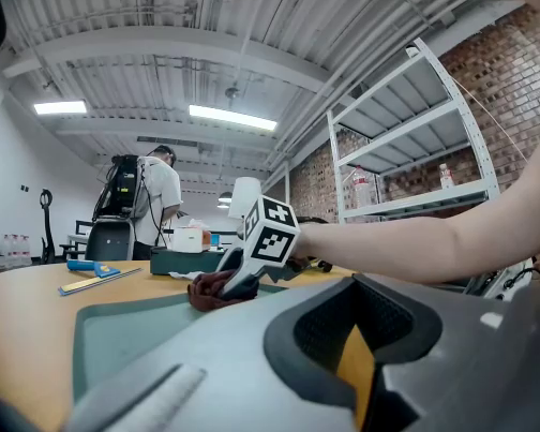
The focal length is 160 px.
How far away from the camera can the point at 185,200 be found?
447.8cm

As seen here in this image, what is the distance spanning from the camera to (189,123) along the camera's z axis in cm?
286.3

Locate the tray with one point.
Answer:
[109,323]

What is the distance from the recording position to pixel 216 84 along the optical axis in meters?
1.967

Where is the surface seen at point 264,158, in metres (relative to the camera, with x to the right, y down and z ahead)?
(-0.179, -1.527, 4.125)

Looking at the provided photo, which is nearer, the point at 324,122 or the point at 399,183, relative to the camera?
the point at 399,183

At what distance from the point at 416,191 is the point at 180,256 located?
1610 millimetres

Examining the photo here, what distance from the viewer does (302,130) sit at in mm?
2461

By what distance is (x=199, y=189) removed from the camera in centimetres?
458.9

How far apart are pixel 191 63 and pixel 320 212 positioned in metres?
2.938

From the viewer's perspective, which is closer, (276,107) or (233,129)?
(276,107)

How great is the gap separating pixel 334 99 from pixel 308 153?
1282mm

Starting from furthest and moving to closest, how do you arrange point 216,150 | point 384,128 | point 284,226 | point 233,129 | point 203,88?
point 216,150
point 233,129
point 203,88
point 384,128
point 284,226

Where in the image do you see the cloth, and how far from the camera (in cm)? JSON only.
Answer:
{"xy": [210, 291], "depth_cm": 27.7}

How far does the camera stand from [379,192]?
1.302 metres

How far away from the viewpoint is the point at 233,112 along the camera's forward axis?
1.803 meters

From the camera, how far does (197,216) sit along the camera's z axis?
14.693 feet

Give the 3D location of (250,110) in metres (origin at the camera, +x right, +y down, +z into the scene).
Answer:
(-0.415, -1.923, 2.643)

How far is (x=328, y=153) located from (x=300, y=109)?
95.0 centimetres
